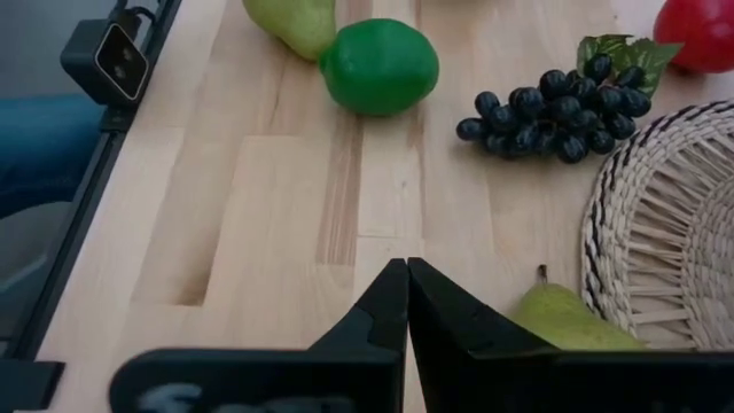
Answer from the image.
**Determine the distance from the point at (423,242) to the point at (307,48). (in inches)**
Roughly 7 in in a straight line.

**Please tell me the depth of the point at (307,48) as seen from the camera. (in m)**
Around 0.30 m.

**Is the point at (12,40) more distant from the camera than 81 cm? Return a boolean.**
true

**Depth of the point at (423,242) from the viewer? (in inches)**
Its depth is about 10 in.

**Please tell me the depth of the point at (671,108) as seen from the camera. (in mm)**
304 mm from the camera.

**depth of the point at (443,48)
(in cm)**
I'd say 33 cm.

